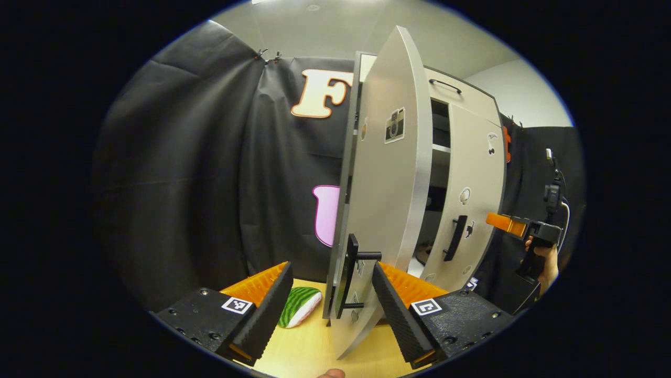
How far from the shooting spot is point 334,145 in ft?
2.168

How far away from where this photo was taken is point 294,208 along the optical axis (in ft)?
2.363

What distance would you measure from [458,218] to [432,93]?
0.408 m

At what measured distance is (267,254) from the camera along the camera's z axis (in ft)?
2.418

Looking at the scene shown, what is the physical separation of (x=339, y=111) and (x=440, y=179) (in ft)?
1.815

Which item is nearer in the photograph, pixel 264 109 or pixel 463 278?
pixel 463 278

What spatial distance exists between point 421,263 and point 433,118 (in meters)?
0.645

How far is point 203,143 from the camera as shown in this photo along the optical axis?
40.1cm

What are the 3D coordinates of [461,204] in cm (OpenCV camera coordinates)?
(31.9, 3.8, 33.8)

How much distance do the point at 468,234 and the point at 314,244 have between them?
0.633m

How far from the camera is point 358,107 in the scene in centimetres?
36.2

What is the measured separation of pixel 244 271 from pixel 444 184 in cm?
107.7

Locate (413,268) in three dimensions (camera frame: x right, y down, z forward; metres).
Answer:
(0.302, 0.339, 0.535)

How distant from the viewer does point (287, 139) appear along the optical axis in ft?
2.188

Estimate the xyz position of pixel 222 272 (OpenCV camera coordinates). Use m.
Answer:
(-0.481, 0.391, 0.508)

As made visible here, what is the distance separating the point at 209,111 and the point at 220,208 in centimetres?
40.8

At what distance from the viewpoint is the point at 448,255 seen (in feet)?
1.136

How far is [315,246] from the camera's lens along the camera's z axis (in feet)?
2.430

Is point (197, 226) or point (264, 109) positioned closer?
point (197, 226)

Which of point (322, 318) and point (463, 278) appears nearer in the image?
point (463, 278)

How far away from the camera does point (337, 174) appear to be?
0.680 metres
